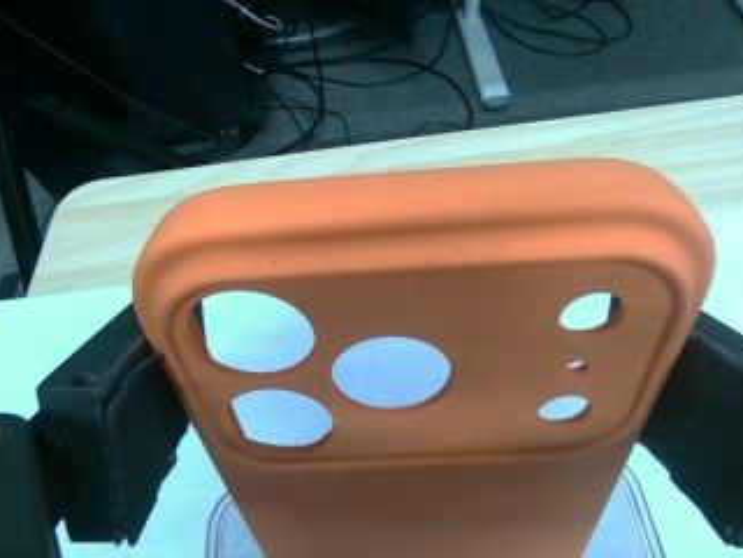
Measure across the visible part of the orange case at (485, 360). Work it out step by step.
Real size ~ 7.2 cm
Edge pixels: (170, 373), (676, 353)
Size in pixels = sqrt((676 - 170)**2 + (373 - 353)**2) = 506 px
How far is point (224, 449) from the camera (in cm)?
8.4
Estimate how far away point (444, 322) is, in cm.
6.5
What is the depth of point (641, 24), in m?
1.39
